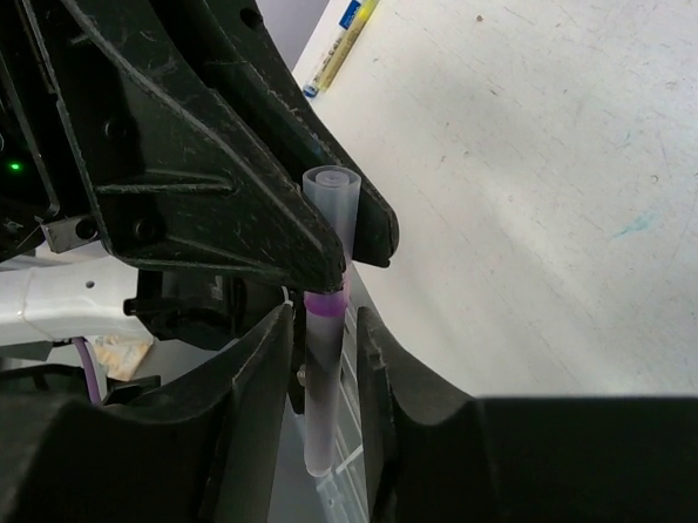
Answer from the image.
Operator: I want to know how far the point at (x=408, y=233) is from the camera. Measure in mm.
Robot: 356
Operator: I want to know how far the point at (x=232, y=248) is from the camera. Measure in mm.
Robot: 122
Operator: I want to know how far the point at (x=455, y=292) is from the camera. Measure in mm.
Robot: 309
